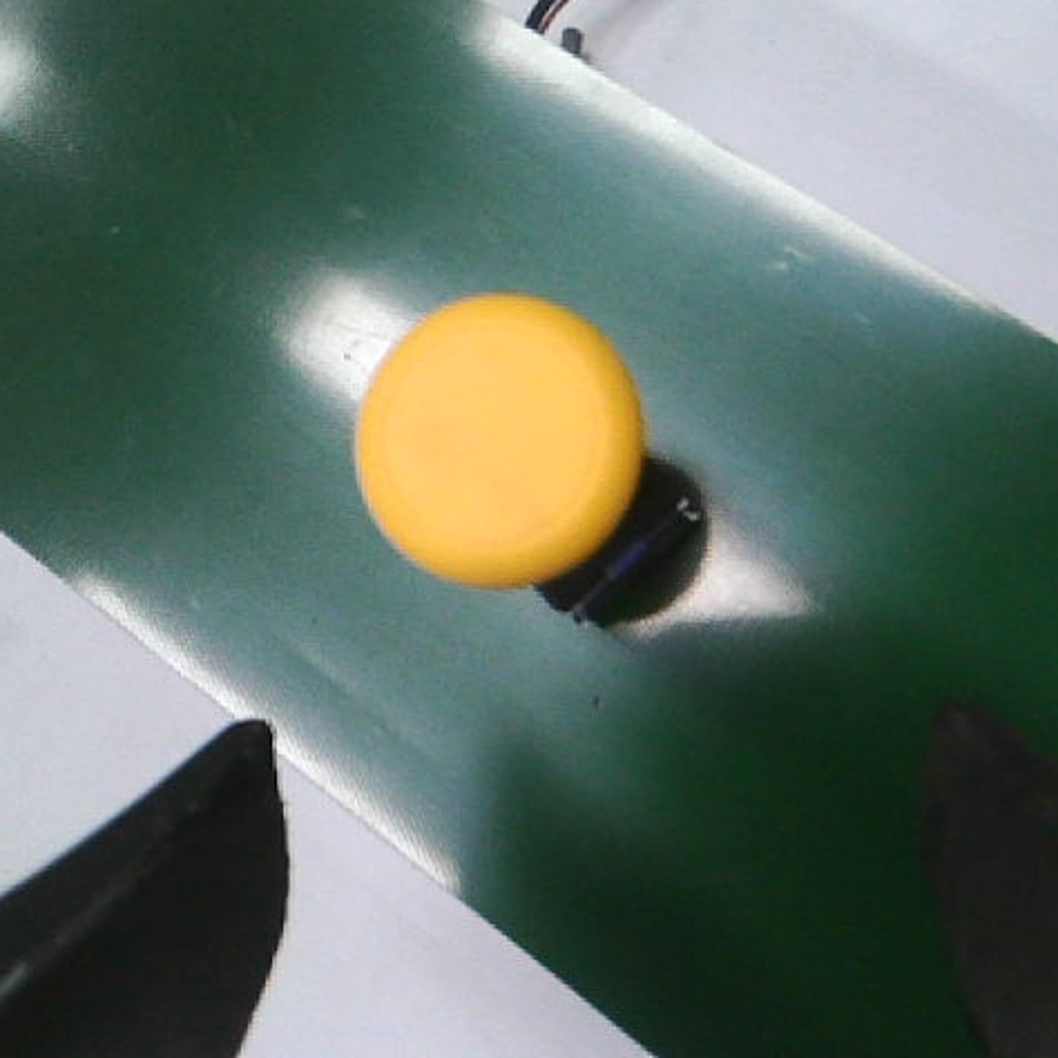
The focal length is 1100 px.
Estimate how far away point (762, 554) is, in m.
0.208
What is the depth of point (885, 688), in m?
0.202
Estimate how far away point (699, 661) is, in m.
0.207
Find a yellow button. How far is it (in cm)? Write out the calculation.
Pixel: (498, 427)
Endpoints: (501, 295), (501, 585)
Apparent size = 585 − 295 = 290 px
Physical size ≈ 3.7 cm
Depth = focal length × physical size ÷ apparent size = 1100 × 3.7 ÷ 290 = 14.0 cm
